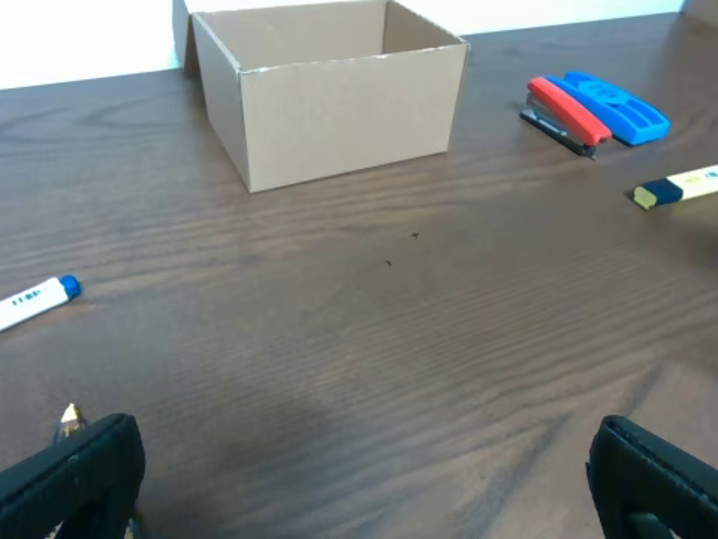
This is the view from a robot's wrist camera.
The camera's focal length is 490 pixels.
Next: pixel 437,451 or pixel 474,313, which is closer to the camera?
pixel 437,451

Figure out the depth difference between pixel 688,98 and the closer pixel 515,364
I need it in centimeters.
30.7 cm

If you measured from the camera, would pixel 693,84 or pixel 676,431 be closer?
pixel 676,431

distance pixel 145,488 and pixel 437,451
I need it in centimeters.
13.9 cm

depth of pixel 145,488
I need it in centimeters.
22.1 cm

